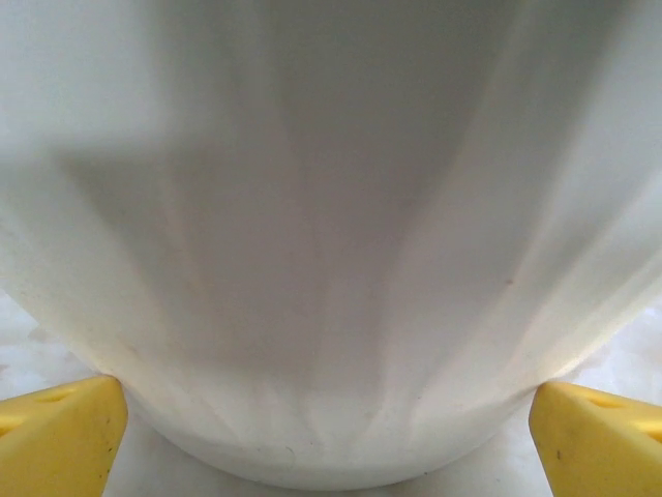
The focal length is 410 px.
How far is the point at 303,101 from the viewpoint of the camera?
0.139 ft

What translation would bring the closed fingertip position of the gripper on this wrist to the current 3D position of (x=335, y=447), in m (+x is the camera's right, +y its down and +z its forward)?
(0.002, 0.016, 0.009)

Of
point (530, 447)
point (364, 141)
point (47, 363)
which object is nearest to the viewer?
point (364, 141)

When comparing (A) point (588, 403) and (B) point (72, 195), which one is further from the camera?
(A) point (588, 403)

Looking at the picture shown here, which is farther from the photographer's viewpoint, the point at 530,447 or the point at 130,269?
the point at 530,447

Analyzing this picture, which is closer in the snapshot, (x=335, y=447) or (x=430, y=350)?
(x=430, y=350)

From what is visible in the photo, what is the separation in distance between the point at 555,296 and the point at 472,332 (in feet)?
0.05

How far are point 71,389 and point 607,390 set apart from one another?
18.7 centimetres

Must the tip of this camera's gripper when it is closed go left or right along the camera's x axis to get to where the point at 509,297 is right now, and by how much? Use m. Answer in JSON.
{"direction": "right", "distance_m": 0.029}

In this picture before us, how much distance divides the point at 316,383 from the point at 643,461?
5.4 cm

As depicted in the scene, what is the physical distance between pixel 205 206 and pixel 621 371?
192 mm

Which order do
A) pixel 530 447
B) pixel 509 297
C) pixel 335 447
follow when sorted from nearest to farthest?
1. pixel 509 297
2. pixel 335 447
3. pixel 530 447

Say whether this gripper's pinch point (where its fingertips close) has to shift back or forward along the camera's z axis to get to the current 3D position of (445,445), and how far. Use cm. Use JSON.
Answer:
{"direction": "forward", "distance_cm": 2.1}

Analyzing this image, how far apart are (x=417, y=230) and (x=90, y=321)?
0.07 m

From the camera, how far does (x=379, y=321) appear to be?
0.07 meters

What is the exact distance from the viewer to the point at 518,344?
79mm

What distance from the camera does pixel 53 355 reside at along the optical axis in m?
0.18

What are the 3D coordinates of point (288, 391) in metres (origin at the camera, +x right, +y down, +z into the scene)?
(-0.007, 0.028, 0.082)

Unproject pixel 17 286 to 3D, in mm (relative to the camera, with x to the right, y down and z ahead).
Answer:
(-60, 7, 79)

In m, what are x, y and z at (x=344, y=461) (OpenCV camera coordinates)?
(0.006, 0.057, 0.110)

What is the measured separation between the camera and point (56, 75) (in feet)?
0.14

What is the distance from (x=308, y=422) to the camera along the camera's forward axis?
0.09 m

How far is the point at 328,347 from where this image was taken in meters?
0.07

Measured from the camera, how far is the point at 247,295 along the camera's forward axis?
0.205 ft

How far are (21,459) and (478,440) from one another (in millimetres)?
115

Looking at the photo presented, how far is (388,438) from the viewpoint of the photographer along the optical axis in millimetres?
101

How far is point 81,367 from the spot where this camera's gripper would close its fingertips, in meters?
0.13
